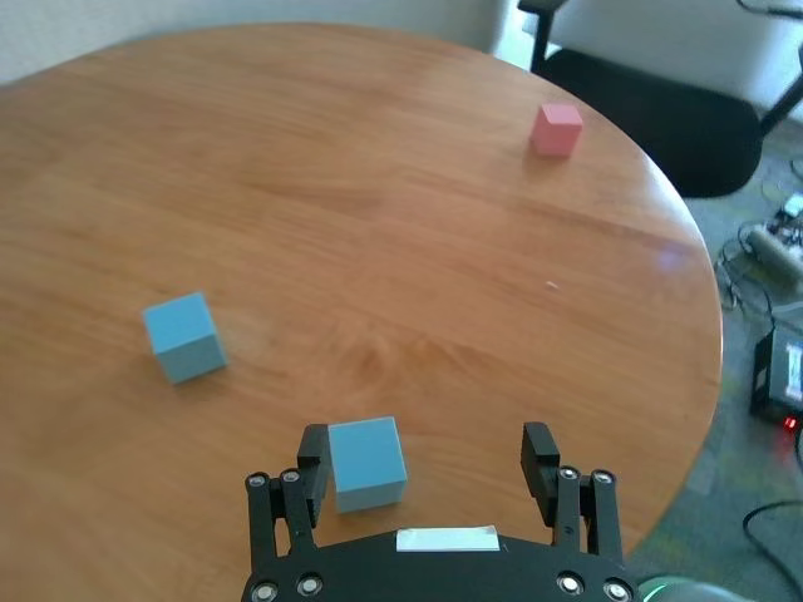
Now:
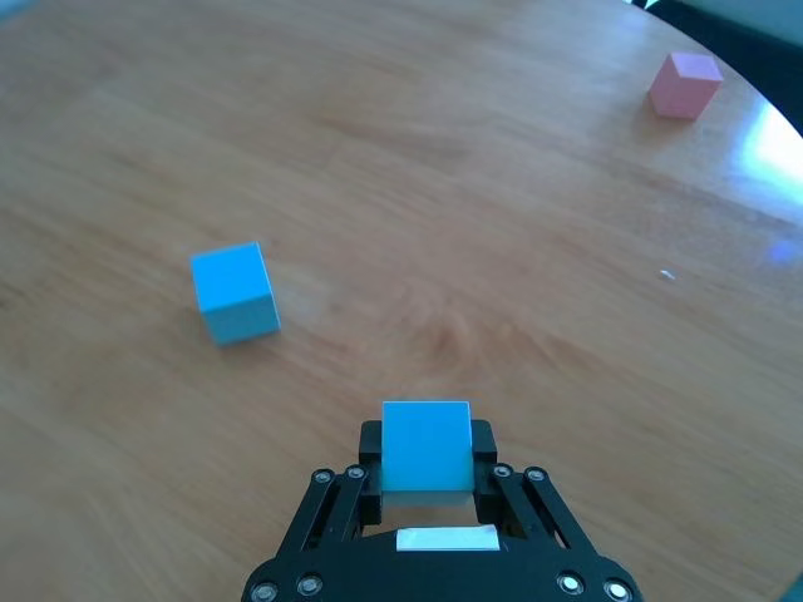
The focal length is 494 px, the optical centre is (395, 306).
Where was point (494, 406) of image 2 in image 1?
[414, 408]
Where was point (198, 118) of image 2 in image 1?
[140, 191]
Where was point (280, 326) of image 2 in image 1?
[226, 362]
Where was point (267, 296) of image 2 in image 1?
[213, 336]
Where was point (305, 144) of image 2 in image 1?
[238, 206]
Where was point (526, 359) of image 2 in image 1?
[439, 366]
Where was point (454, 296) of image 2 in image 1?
[375, 321]
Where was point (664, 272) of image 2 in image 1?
[549, 283]
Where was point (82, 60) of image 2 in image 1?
[28, 148]
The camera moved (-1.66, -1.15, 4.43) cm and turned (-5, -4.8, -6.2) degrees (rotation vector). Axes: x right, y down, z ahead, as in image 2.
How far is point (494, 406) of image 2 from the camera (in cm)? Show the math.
In image 1: (414, 408)
Lens distortion: small
Corrected for the turn = (414, 408) rotated by (5, 4.8, 6.2) degrees = (446, 368)
Parallax in x = 446 - 494 = -48 px
Pixels from centre = 446 - 395 = 51 px
Depth = (focal length · move right - pixels from centre · move ahead) / parallax = (494 · (-1.66) - 51 · 4.43) / (-48) = (-820.04 - 225.93) / (-48) = -1045.97 / (-48) = 21.8 cm
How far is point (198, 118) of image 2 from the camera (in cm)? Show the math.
In image 1: (140, 191)
Lens distortion: small
Corrected for the turn = (140, 191) rotated by (5, 4.8, 6.2) degrees = (200, 125)
Parallax in y = 125 - 118 = 7 px, too small to triangulate
Estimated depth ≈ 31.1 cm
